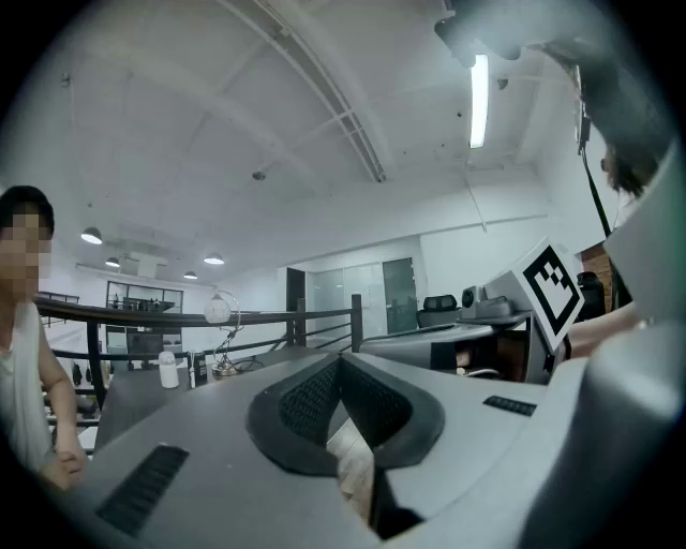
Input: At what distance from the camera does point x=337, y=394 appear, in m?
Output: 0.094 m.
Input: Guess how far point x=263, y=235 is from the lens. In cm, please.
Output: 416.8 cm.
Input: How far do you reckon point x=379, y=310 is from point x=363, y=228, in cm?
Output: 233.7 cm.
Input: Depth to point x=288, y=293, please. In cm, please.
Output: 463.8 cm.
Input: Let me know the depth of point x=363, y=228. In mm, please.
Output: 2910 mm.
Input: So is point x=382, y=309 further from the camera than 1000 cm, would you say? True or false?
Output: False.
